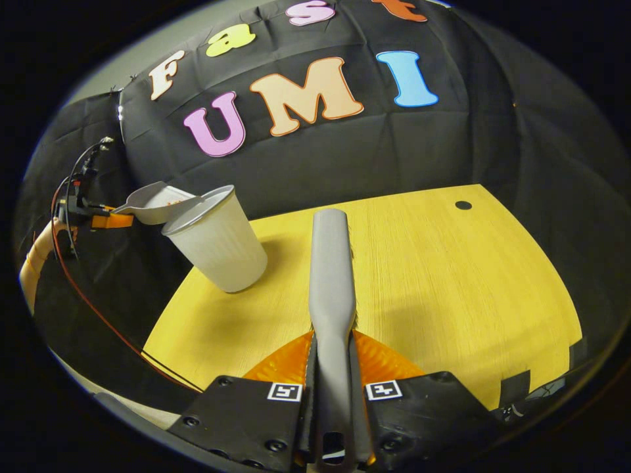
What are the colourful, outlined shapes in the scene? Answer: Letters of the alphabet.
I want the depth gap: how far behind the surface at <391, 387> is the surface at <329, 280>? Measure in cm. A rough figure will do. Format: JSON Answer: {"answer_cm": 8}
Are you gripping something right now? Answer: Yes, a grey object.
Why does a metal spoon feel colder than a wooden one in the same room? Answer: Metal conducts heat away from your hand faster than wood does.
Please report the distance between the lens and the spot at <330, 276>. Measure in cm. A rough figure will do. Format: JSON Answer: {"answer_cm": 15}
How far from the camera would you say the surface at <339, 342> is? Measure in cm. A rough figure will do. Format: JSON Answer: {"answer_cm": 11}
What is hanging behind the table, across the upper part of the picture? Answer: It is a black cloth backdrop.
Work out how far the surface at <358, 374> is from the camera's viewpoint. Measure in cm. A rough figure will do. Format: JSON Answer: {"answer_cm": 8}
